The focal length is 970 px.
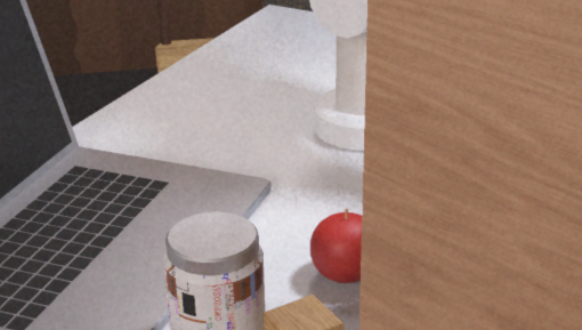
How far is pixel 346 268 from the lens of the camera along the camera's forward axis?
83.8 centimetres

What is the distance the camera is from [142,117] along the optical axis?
118.3 cm

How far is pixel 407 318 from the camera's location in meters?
0.661

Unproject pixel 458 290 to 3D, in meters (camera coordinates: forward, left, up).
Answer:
(0.616, -0.107, -0.080)

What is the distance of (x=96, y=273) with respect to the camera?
869 mm

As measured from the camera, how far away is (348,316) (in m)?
0.826

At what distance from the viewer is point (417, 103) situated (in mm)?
587

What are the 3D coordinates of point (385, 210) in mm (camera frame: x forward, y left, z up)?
(640, -62, -30)

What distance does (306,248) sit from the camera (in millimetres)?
921

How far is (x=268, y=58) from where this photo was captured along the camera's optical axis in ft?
4.404

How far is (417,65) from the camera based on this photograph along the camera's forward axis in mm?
576
